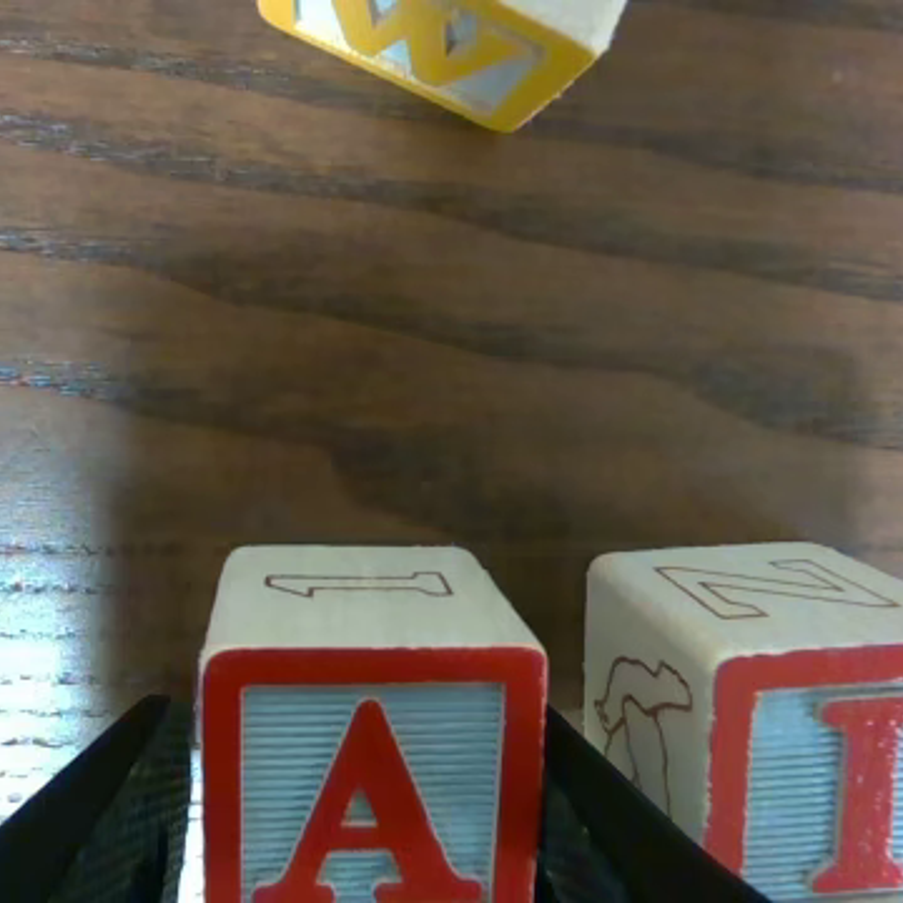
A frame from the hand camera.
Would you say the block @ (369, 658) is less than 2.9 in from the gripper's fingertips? Yes.
